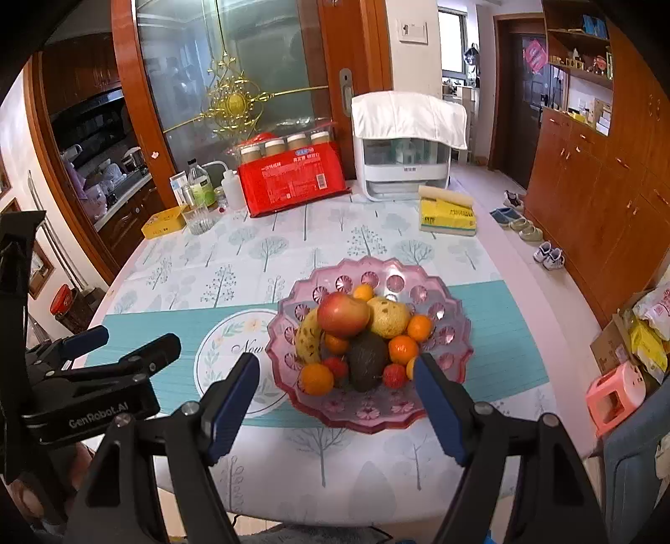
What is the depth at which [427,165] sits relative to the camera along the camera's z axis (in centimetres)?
57.8

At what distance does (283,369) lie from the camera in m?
0.30

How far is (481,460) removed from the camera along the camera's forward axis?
54mm

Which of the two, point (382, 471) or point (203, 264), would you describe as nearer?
point (382, 471)

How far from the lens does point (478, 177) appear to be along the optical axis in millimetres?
2413

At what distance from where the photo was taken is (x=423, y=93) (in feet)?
1.89

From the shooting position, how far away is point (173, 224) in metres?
0.71

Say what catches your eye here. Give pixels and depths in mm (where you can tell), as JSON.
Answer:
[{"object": "pink scalloped fruit plate", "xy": [418, 293], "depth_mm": 389}, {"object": "dark avocado", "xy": [367, 359], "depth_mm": 315}, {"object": "glass", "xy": [197, 220]}, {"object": "yellow tissue pack", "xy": [447, 215], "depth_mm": 522}, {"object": "red package", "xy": [292, 184], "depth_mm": 652}, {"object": "red apple", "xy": [342, 314], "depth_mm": 319}]

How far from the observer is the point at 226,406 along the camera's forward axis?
0.08 metres

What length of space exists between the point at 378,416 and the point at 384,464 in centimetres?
7.6

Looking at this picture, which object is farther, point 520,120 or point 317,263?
point 520,120

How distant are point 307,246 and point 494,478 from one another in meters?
0.56

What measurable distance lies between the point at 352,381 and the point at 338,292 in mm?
118

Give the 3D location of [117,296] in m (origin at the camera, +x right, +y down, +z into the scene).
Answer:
(-0.636, 0.024, 0.543)

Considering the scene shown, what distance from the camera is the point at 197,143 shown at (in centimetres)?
69.5

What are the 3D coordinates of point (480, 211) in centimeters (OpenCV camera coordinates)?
(40.4, -21.5, 61.0)

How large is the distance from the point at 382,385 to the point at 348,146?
2.290 ft

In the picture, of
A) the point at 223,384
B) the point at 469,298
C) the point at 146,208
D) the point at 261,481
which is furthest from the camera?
the point at 146,208
